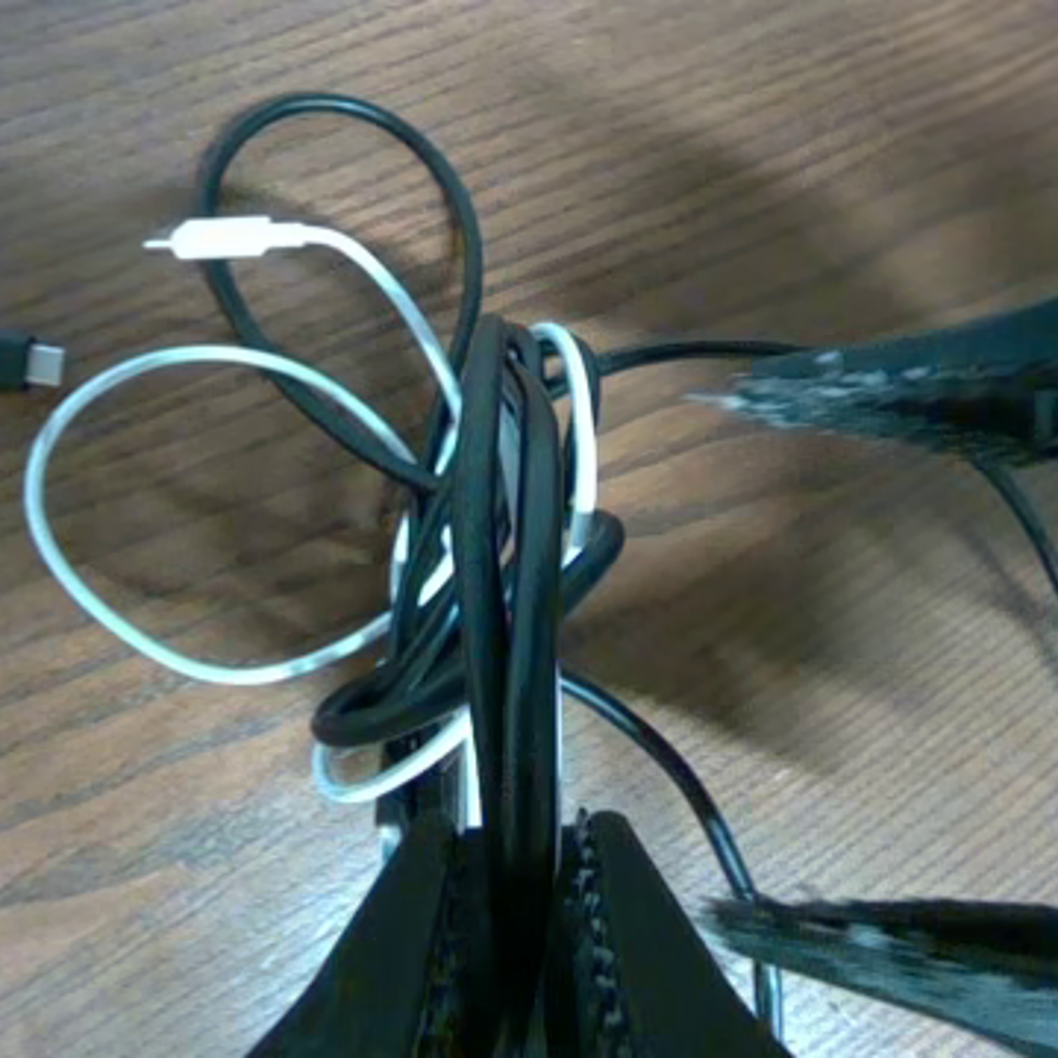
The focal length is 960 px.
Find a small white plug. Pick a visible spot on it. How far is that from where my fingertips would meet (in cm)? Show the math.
Where the fingertips would meet: at (514, 867), depth ≈ 9.5 cm
Small white plug: at (213, 236), depth ≈ 22.0 cm
Ahead = object depth − fingertip depth = 22.0 − 9.5 = 12.5 cm
Right of the fingertips ≈ -7.1 cm
Down from the fingertips ≈ -10.2 cm
Total distance = √(ahead² + right² + down²) = √(12.5² + (-7.1)² + (-10.2)²) = 17.6 cm
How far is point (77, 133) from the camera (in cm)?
21.9
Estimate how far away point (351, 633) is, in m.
0.215
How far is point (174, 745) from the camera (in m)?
0.203
